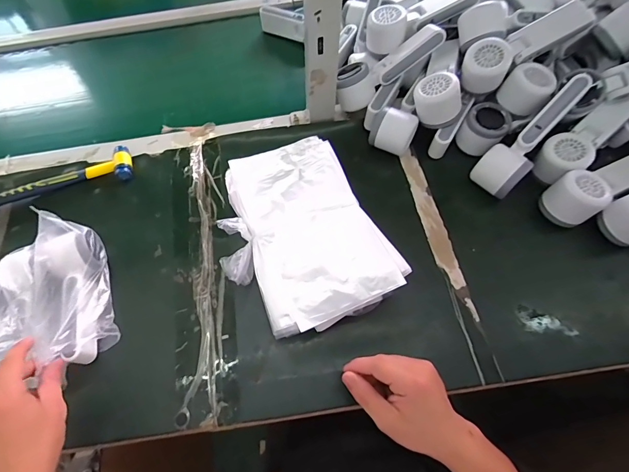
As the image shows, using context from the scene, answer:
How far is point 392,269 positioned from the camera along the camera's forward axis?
42.8 centimetres

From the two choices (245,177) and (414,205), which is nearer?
(245,177)

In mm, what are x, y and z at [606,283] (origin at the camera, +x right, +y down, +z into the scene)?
(357, 58, 476)

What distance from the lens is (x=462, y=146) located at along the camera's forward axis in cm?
55.2

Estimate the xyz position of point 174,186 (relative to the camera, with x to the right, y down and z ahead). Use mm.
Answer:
(-216, -75, 532)

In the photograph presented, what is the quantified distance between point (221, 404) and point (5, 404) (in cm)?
20.0

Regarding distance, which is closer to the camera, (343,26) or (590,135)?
(590,135)

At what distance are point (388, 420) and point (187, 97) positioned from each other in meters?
0.615

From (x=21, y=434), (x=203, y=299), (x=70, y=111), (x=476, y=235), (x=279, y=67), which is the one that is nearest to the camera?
(x=21, y=434)

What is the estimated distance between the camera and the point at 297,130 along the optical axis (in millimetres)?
554

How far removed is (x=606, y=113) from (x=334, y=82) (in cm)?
37.6

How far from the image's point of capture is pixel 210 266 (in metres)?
0.469

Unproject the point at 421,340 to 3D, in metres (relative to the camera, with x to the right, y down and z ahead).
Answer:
(0.126, 0.125, 0.444)

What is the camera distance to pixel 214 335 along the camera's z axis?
1.415 ft

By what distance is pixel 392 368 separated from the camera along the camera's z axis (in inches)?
14.16

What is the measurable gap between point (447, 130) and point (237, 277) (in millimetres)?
355

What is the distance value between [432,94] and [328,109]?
0.474ft

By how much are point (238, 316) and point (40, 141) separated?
83.71 inches

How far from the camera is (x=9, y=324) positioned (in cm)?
36.8

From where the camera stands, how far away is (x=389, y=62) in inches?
21.56

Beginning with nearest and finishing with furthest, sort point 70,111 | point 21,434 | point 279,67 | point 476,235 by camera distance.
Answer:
point 21,434
point 476,235
point 279,67
point 70,111

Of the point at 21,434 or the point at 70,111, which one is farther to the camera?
the point at 70,111

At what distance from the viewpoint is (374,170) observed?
0.545 metres
